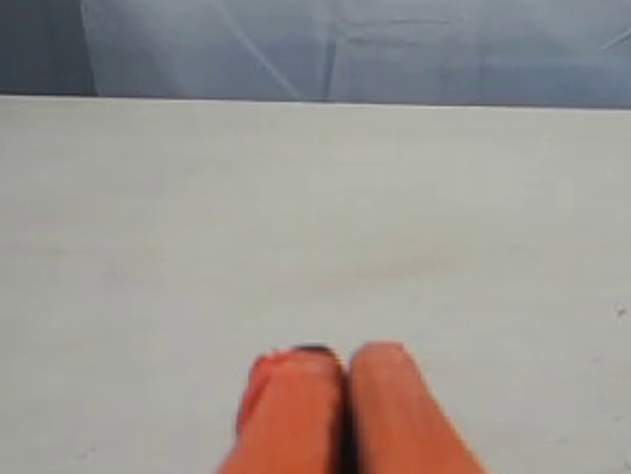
the depth at pixel x=487, y=137? [centimeters]
Answer:
64 centimeters
I'm wondering how far pixel x=487, y=137 is from pixel x=236, y=396. [centimeters]
Answer:
28 centimeters
What's the depth of pixel x=236, y=396 in this frame? [centimeters]
Answer:
44 centimeters
Which one is more in the foreground, pixel x=525, y=470 or pixel x=35, y=366?
Answer:
pixel x=525, y=470
Estimate the camera's range to pixel x=589, y=358. [centimeters]
Answer:
45 centimeters
From this vantage point, how far off is pixel x=336, y=351? [centimeters]
Answer:
46 centimeters
Let me know the depth of pixel x=94, y=351. [centimeters]
Answer:
47 centimeters
What's the 3D distance pixel x=589, y=358 to pixel x=336, y=351? [centimeters]
Answer:
11 centimeters
